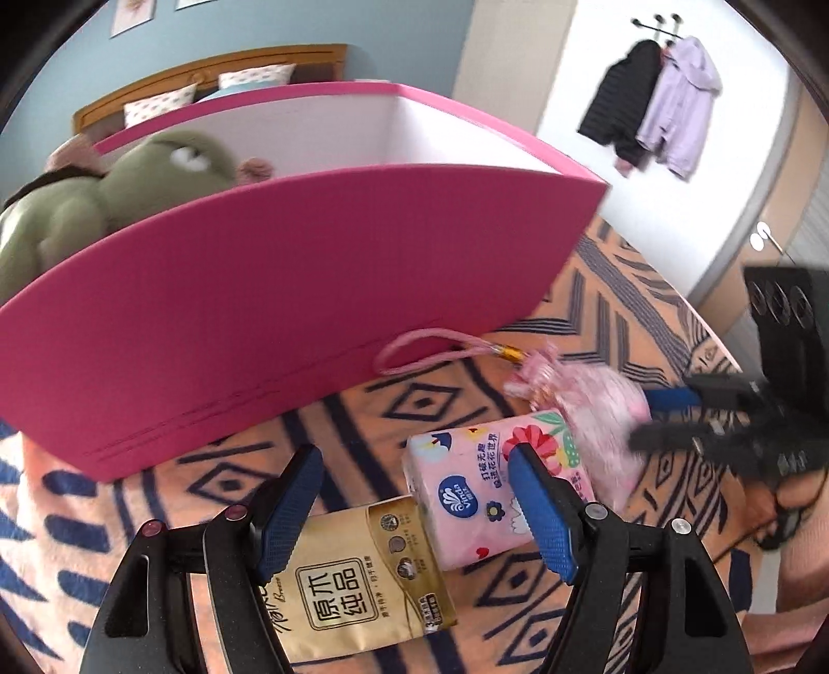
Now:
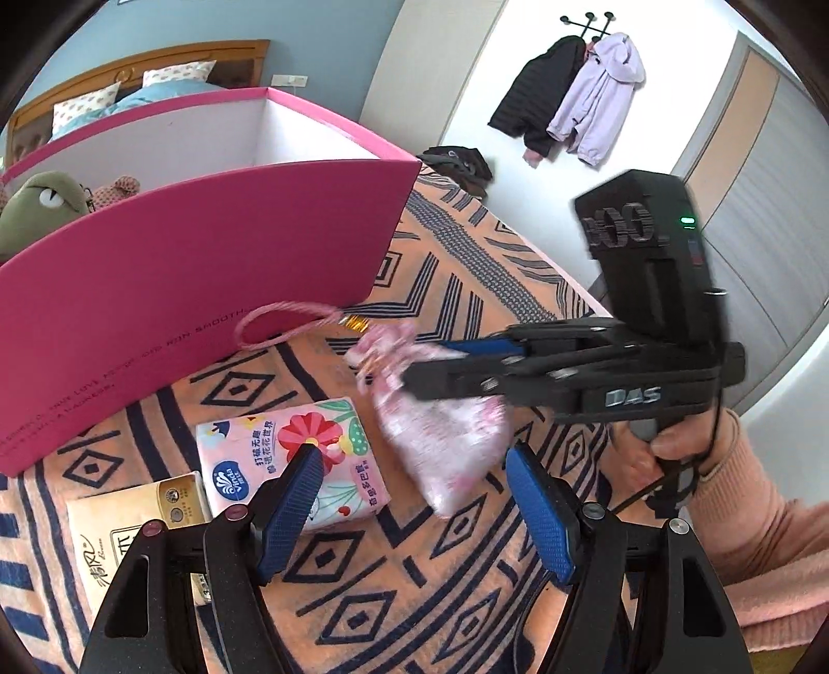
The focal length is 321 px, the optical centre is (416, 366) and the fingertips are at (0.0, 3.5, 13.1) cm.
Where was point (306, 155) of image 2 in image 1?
[465, 159]
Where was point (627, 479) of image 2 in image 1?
[748, 519]
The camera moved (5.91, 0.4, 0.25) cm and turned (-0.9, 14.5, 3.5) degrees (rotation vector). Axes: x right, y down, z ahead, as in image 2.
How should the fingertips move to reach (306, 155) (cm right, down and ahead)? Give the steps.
In image 1: (465, 159)
Lens distortion: too large to triangulate
Depth ≈ 20.5 cm
Right of the camera ≈ -8.8 cm
Down from the camera ≈ -16.8 cm
Offset = (right, down, depth) - fingertips = (-8.8, -16.8, 20.5) - (0.0, 3.5, 13.1) = (-8.8, -20.3, 7.4) cm
Would closing now pinch that exact spot? no
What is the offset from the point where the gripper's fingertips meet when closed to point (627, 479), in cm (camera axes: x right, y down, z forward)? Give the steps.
In image 1: (748, 519)
Lens distortion: too large to triangulate
Depth ≈ 16.1 cm
Right of the camera ≈ 13.2 cm
Down from the camera ≈ 7.1 cm
Offset = (right, down, depth) - fingertips = (13.2, 7.1, 16.1) - (0.0, 3.5, 13.1) = (13.2, 3.6, 3.0) cm
Would closing now pinch that exact spot? no
